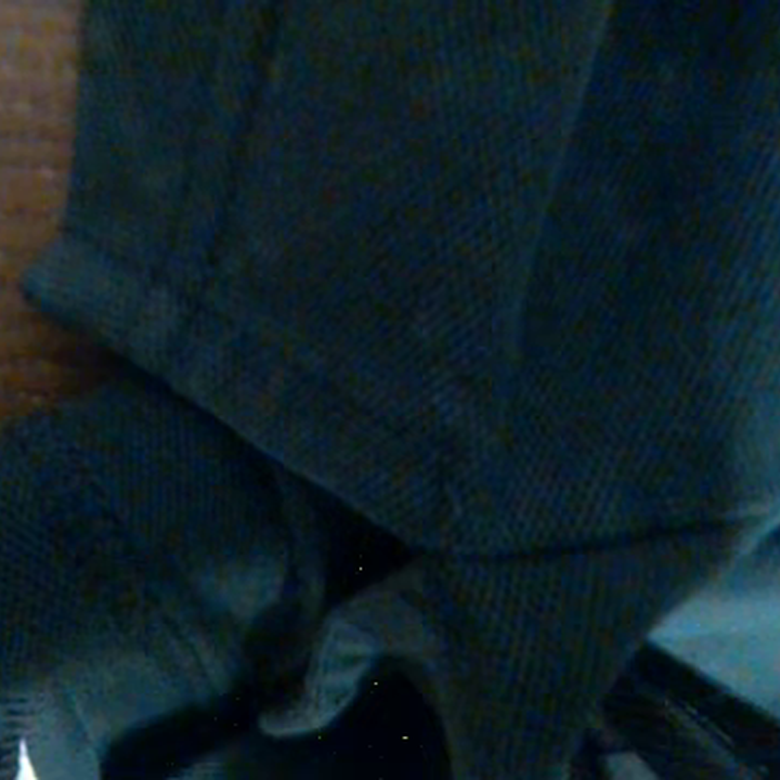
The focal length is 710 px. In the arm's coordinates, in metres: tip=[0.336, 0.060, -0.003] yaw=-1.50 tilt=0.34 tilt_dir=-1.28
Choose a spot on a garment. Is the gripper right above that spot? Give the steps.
Garment: pixel (516, 256)
Going straight down, the gripper lands at: (282, 639)
Error right in the image ≈ 0.015 m
Error up in the image ≈ 0.055 m
Image right, in the arm's axes = (cos(yaw), sin(yaw)) = (cos(-1.50), sin(-1.50)) = (0.071, -0.997)
Image up, in the arm's axes = (-sin(yaw), cos(yaw)) = (0.997, 0.071)
Move = error right × image right + error up × image up = 0.015 × (0.071, -0.997) + 0.055 × (0.997, 0.071) = (0.056, -0.011) m
New position = tip + move = (0.336, 0.060) + (0.056, -0.011) = (0.392, 0.049) m
Distance to move = √(0.056² + (-0.011)²) = 0.057 m
Lined up (within 0.02 m)? 0.057 ≥ 0.02, so no
